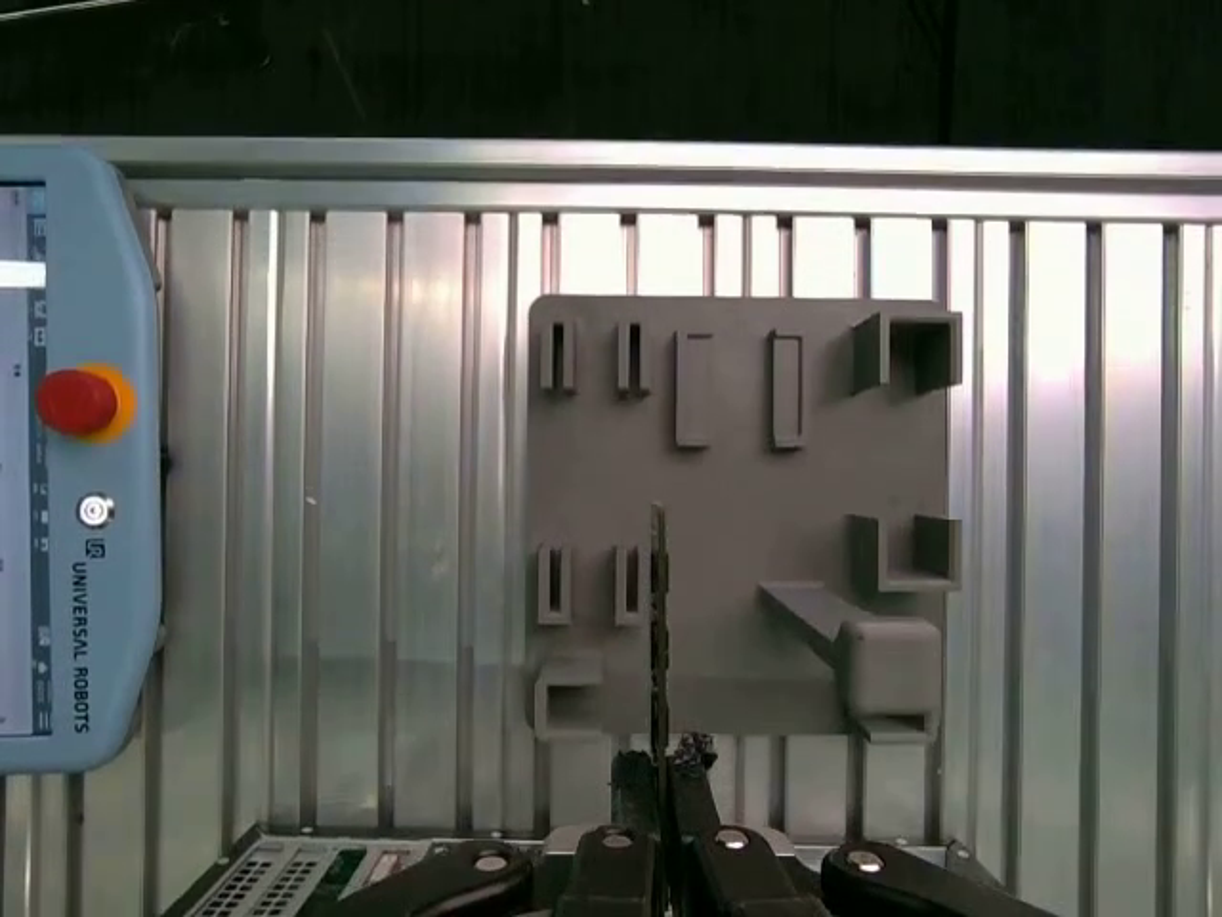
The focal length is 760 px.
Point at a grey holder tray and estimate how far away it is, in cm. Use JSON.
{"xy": [783, 421], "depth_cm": 36.3}
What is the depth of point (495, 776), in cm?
38.0
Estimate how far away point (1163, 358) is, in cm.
38.2
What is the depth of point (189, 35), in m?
1.14
